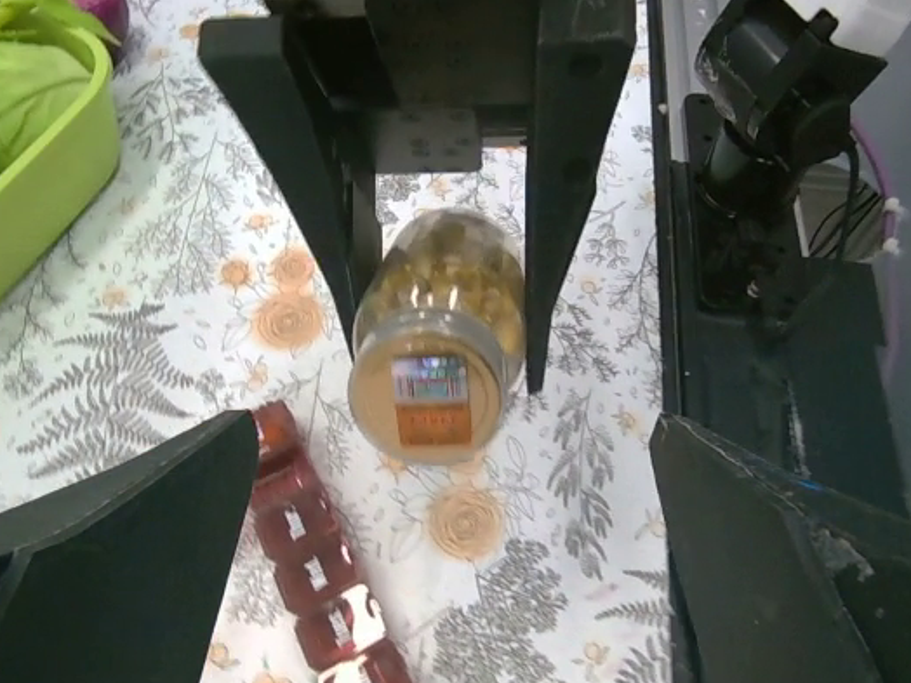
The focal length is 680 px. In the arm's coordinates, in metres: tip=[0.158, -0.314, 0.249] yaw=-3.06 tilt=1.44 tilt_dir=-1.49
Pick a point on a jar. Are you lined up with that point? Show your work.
Jar: at (437, 336)
Spot straight below the gripper: (467, 626)
Error right in the picture ≈ -0.005 m
Error up in the picture ≈ 0.024 m
Picture right, in the arm's axes = (cos(yaw), sin(yaw)) = (cos(-3.06), sin(-3.06)) = (-0.997, -0.082)
Picture up, in the arm's axes = (-sin(yaw), cos(yaw)) = (0.082, -0.997)
Move = error right × picture right + error up × picture up = -0.005 × (-0.997, -0.082) + 0.024 × (0.082, -0.997) = (0.007, -0.024) m
New position = tip + move = (0.158, -0.314) + (0.007, -0.024) = (0.165, -0.338) m
Length of the move = √(0.007² + (-0.024)²) = 0.025 m
Lined up (within 0.02 m)? 0.025 ≥ 0.02, so no
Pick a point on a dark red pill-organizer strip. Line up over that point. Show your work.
Dark red pill-organizer strip: at (364, 680)
Spot straight below the gripper: (467, 626)
Error right in the picture ≈ -0.047 m
Error up in the picture ≈ -0.027 m
Picture right, in the arm's axes = (cos(yaw), sin(yaw)) = (cos(-3.06), sin(-3.06)) = (-0.997, -0.082)
Picture up, in the arm's axes = (-sin(yaw), cos(yaw)) = (0.082, -0.997)
Move = error right × picture right + error up × picture up = -0.047 × (-0.997, -0.082) + (-0.027) × (0.082, -0.997) = (0.045, 0.031) m
New position = tip + move = (0.158, -0.314) + (0.045, 0.031) = (0.203, -0.283) m
Length of the move = √(0.045² + 0.031²) = 0.055 m
Lined up before moving (within 0.02 m)? 0.055 ≥ 0.02, so no
